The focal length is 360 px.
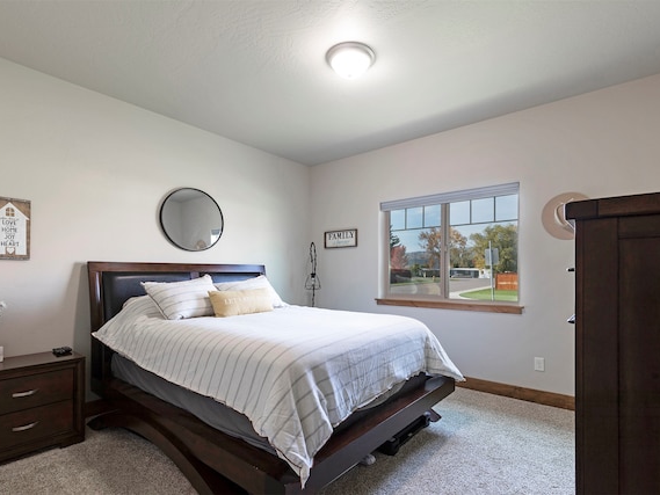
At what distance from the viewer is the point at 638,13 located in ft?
6.38

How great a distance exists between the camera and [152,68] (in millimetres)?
2530

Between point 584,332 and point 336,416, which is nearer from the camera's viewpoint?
point 584,332

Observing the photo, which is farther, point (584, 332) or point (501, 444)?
point (501, 444)

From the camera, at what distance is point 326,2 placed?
6.20 feet

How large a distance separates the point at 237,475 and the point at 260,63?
2432mm

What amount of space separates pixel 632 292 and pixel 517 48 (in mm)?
2172

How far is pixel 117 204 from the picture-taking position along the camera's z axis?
9.85 feet

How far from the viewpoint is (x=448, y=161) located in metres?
3.60

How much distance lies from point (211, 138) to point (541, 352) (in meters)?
3.72

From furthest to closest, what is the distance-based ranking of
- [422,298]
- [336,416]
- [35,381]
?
[422,298]
[35,381]
[336,416]

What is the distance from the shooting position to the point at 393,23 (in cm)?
204

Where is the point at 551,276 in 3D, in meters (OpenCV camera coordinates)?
(1.86, 0.24, 2.98)

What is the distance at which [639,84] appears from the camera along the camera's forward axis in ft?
8.70

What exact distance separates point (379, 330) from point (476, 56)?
6.22ft

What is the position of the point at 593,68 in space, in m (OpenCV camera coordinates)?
(1.85, -1.25, 2.50)

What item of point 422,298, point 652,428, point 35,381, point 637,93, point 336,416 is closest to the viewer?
point 652,428

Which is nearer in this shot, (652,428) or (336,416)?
(652,428)

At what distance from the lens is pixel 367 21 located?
2.02m

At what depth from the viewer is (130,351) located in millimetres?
2336

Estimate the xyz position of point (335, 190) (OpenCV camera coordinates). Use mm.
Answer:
(76, -726, 4559)

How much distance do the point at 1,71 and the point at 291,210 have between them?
2.87 m

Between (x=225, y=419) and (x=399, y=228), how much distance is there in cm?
286
